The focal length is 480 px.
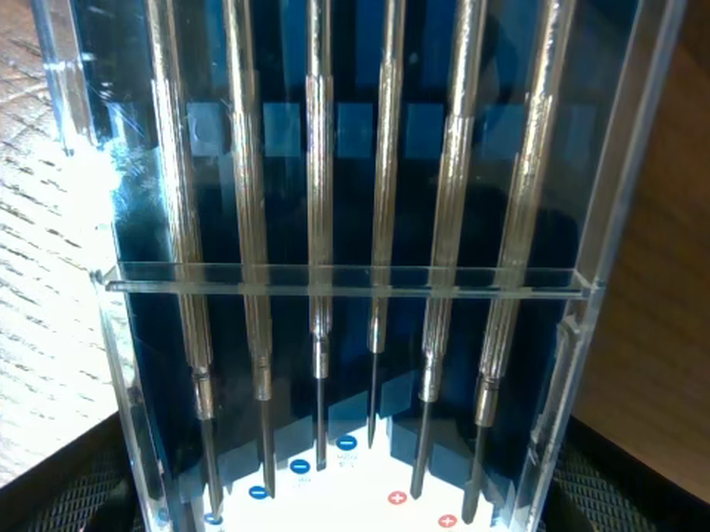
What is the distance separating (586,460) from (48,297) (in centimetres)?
9.1

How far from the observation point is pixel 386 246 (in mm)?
77

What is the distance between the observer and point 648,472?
66 millimetres

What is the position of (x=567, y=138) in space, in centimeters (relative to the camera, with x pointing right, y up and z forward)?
(3.2, 1.9, 7.3)

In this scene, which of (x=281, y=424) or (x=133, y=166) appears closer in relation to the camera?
(x=133, y=166)

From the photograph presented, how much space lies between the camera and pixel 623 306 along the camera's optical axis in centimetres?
8.7

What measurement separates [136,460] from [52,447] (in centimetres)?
3.1

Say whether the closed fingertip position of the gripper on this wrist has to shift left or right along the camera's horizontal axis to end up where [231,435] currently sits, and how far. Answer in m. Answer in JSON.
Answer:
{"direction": "left", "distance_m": 0.018}

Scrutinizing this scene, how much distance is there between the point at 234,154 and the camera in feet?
0.23

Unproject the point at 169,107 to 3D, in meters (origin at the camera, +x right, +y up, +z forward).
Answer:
(-0.026, 0.022, 0.066)

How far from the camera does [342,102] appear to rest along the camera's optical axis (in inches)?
2.69

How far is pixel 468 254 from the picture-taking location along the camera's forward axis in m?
0.08

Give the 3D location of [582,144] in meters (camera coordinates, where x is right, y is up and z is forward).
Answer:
(0.034, 0.018, 0.074)

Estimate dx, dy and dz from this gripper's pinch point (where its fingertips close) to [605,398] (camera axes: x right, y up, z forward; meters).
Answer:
(0.054, 0.009, 0.001)

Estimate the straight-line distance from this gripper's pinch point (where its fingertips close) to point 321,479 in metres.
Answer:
0.008

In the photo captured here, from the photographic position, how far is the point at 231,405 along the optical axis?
0.284 ft

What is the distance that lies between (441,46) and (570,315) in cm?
4.8

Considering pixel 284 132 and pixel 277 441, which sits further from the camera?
pixel 277 441

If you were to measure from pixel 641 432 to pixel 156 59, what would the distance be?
11.1cm

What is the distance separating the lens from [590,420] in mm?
98

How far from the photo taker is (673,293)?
86 millimetres

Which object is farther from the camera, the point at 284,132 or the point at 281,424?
the point at 281,424

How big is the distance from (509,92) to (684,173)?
0.03 m
